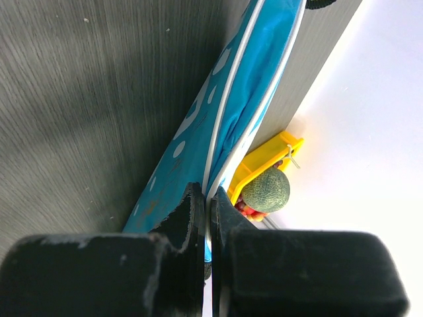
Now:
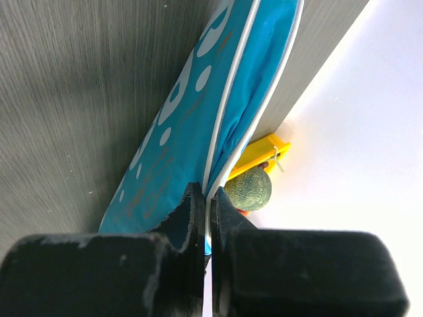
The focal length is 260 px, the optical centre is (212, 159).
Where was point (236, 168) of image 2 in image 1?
[251, 170]
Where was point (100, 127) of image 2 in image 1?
[115, 156]
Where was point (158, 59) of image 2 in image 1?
[165, 82]
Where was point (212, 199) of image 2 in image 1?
on the gripper
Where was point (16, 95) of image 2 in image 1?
[32, 142]
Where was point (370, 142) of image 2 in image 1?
[387, 129]
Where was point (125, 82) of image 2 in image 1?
[135, 109]
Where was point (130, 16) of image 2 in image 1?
[134, 46]
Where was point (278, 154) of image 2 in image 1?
[292, 151]
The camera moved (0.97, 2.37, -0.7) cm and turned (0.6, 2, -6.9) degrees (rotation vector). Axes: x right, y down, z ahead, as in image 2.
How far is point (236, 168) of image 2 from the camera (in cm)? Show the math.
Match in image 1: (251, 170)
Lens distortion: small
With the camera's turn undone = (251, 170) rotated by (-0.6, -2, 6.9) degrees = (240, 177)
Parallax in y = 177 - 168 = 9 px, too small to triangulate
Depth by eye: about 62.2 cm
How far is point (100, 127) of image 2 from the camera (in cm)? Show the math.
Match in image 1: (115, 156)
Lens distortion: small
With the camera's turn undone = (115, 156) rotated by (-0.6, -2, 6.9) degrees = (105, 146)
Parallax in y = 146 - 127 = 19 px
Pixels from centre = 146 - 159 = -13 px
Depth = (focal length * move down - pixels from centre * move ahead) / parallax = (260 * 2.37 - (-13) * (-0.7)) / 19 = (616.2 - 9.1) / 19 = 607.1 / 19 = 32.0 cm
